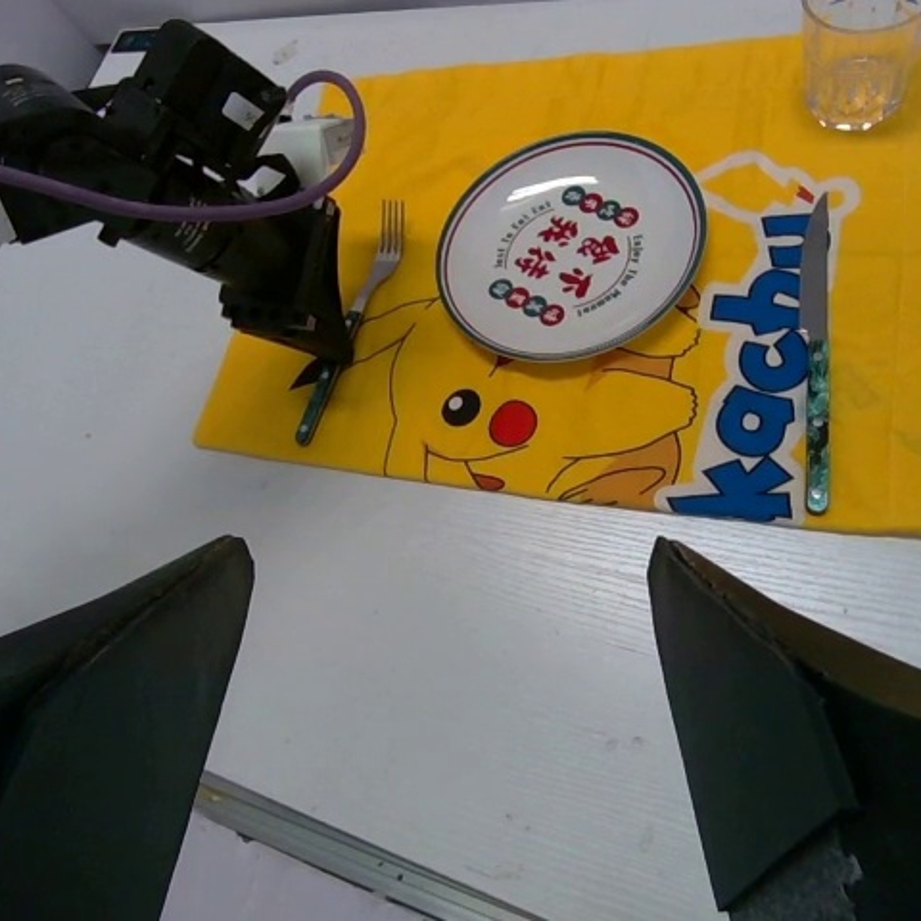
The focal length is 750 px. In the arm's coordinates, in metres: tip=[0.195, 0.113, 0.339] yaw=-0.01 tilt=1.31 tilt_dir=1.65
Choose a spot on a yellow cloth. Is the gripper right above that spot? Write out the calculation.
Yellow cloth: pixel (618, 436)
Spot straight below the gripper: (648, 714)
Offset right in the image ≈ -0.005 m
Offset up in the image ≈ 0.176 m
Image right, in the arm's axes = (cos(yaw), sin(yaw)) = (cos(-0.01), sin(-0.01)) = (1.000, -0.010)
Image up, in the arm's axes = (-sin(yaw), cos(yaw)) = (0.010, 1.000)
Move = offset right × image right + offset up × image up = -0.005 × (1.000, -0.010) + 0.176 × (0.010, 1.000) = (-0.003, 0.176) m
Target = tip + move = (0.195, 0.113) + (-0.003, 0.176) = (0.192, 0.289) m
Length of the move = √((-0.003)² + 0.176²) = 0.176 m
Lined up (within 0.02 m)? 0.176 ≥ 0.02, so no
